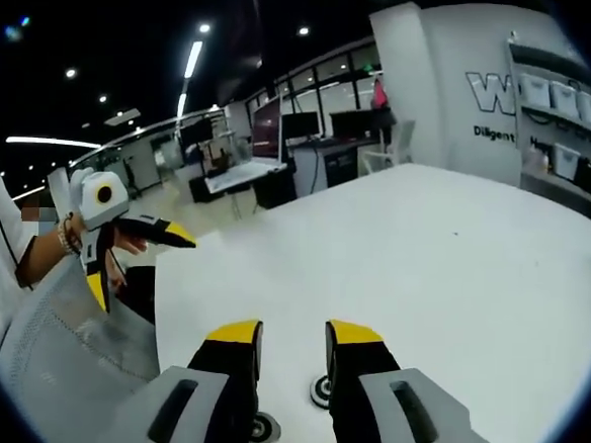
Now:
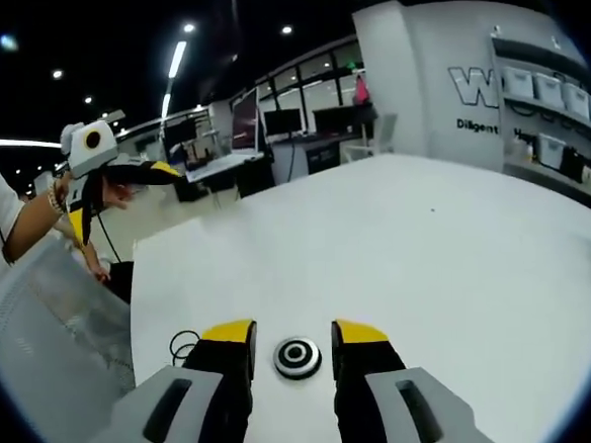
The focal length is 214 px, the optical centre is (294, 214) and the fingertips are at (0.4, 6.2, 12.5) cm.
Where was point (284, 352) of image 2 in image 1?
[320, 386]
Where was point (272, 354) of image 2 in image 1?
[308, 386]
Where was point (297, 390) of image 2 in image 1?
[325, 415]
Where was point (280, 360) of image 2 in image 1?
[317, 393]
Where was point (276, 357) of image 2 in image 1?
[313, 390]
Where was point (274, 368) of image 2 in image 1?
[310, 399]
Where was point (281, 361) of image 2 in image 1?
[318, 394]
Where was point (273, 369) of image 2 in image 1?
[307, 399]
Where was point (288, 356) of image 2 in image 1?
[324, 390]
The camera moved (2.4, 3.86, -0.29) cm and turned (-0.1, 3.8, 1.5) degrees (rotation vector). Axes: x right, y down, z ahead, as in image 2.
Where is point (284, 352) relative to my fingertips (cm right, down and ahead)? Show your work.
In image 1: (320, 386)
Lens distortion: too large to triangulate
Depth ≈ 16.4 cm
Right of the camera ≈ -0.9 cm
Down from the camera ≈ 12.4 cm
From the fingertips = (right, down, depth) − fingertips = (-0.9, 12.4, 16.4) − (0.4, 6.2, 12.5) = (-1.3, 6.2, 3.9) cm
Between the fingers? no
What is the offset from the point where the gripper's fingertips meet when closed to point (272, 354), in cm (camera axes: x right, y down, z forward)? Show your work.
In image 1: (308, 386)
Lens distortion: too large to triangulate
Depth ≈ 18.2 cm
Right of the camera ≈ -2.2 cm
Down from the camera ≈ 14.1 cm
From the fingertips = (right, down, depth) − fingertips = (-2.2, 14.1, 18.2) − (0.4, 6.2, 12.5) = (-2.6, 7.9, 5.7) cm
Between the fingers? no
